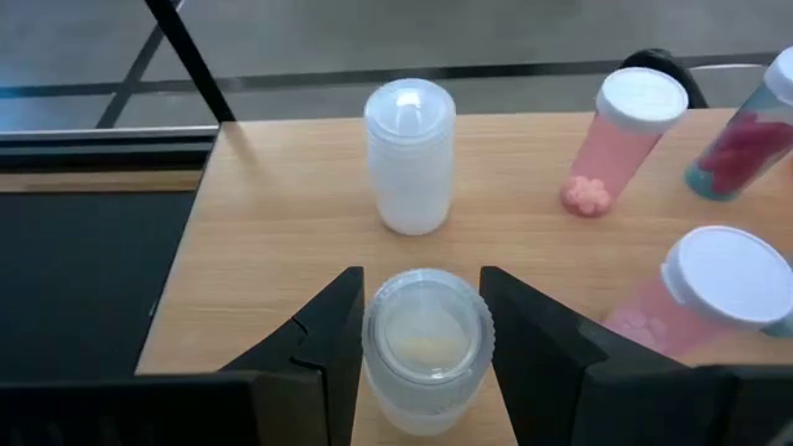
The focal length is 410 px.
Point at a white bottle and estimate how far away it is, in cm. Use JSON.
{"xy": [409, 110], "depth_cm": 13.7}
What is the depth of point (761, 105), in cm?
14.4
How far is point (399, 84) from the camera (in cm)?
14.2
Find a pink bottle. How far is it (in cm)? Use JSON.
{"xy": [642, 98], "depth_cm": 13.3}
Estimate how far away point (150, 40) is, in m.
1.83
